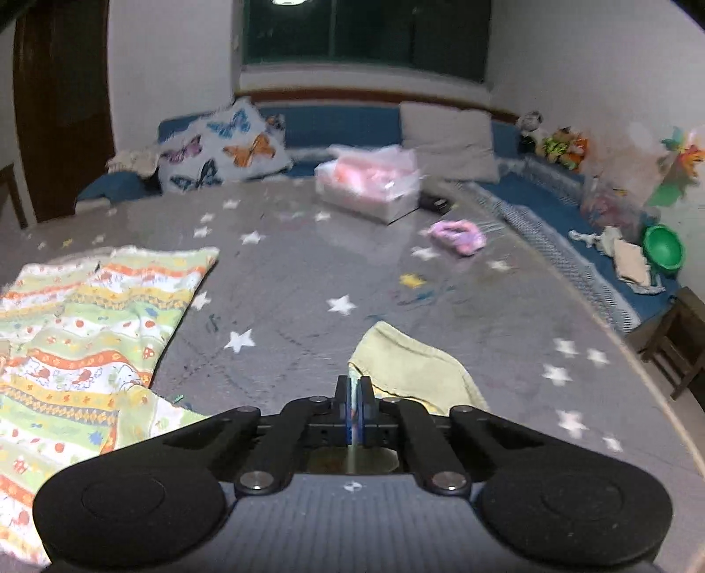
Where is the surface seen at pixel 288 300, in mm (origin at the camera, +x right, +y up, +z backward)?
(-54, 4, -271)

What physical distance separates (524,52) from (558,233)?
1.76 m

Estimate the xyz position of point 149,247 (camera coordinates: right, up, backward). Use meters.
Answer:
(-0.252, 0.072, -0.339)

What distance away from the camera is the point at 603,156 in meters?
1.34

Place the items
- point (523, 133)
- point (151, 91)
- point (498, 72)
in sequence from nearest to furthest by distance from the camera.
1. point (151, 91)
2. point (523, 133)
3. point (498, 72)

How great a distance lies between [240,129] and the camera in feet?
4.35

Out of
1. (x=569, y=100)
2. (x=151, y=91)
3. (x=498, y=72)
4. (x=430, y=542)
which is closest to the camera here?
(x=430, y=542)

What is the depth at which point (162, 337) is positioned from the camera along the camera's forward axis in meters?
0.22

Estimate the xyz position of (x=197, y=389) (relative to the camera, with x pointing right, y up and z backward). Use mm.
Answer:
(-104, -56, -193)

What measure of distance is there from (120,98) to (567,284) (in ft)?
7.33

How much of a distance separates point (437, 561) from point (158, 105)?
7.038 ft

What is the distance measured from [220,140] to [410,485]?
5.261 feet

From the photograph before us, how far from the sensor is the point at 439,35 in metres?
1.95

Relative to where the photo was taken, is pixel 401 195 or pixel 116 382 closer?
pixel 116 382

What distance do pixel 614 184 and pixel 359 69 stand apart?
1.86 meters

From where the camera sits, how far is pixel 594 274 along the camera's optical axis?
954 millimetres

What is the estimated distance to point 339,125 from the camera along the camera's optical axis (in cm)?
161.7

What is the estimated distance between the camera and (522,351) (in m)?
0.23

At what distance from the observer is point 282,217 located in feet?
1.32

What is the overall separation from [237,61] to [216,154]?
0.95 metres

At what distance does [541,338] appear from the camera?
0.807 ft

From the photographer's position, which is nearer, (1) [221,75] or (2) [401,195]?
(2) [401,195]
